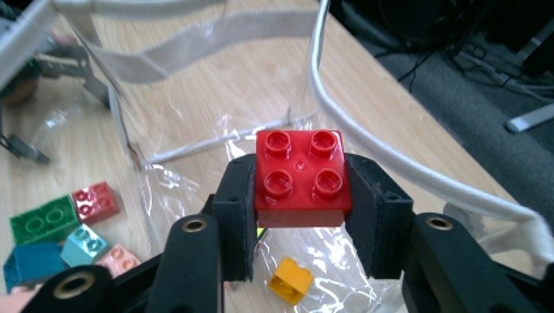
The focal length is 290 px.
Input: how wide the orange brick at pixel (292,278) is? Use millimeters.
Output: About 31 millimeters across.
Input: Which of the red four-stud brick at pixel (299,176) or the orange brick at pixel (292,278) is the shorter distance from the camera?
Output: The red four-stud brick, I think.
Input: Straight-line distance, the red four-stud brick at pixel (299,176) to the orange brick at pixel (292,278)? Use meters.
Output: About 0.175 meters, straight-line.
